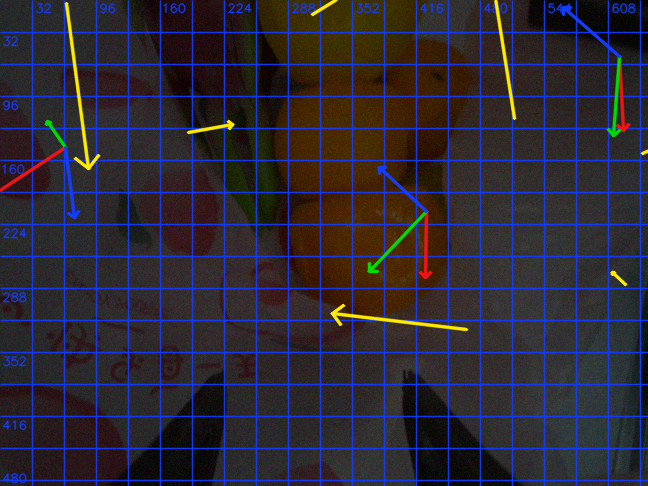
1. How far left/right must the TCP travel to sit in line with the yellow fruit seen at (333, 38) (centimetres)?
Right by 0.7 cm
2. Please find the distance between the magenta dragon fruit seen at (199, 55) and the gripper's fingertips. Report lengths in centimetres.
14.8 cm
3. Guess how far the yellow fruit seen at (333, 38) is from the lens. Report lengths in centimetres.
10.2 cm
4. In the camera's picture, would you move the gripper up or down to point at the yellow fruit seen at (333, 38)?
Up
